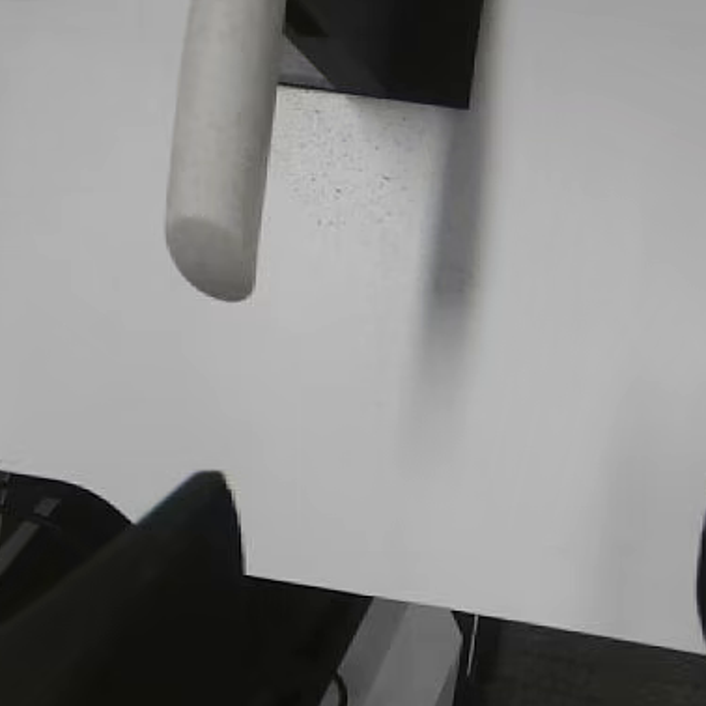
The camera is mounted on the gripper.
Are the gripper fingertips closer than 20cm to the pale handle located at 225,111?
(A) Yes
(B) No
(A) Yes
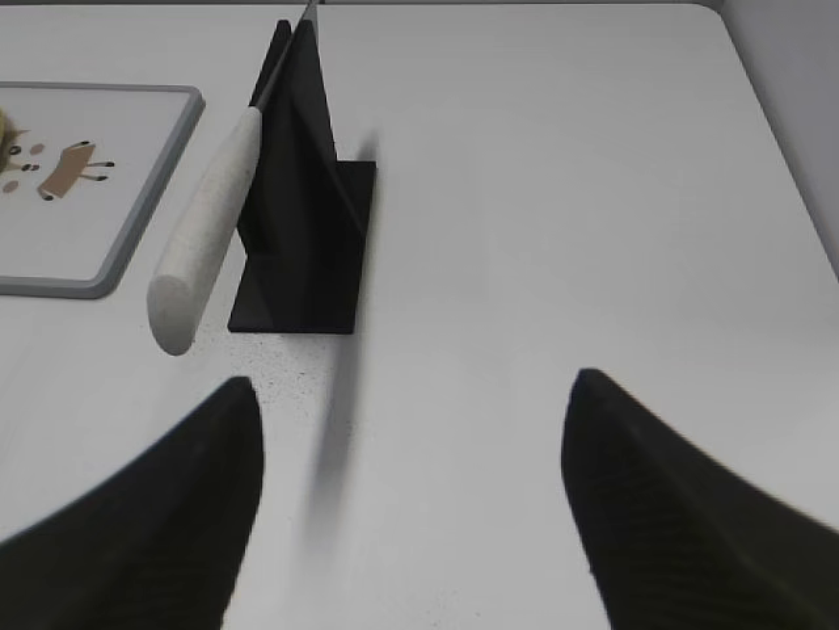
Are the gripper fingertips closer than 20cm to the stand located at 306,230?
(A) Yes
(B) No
(B) No
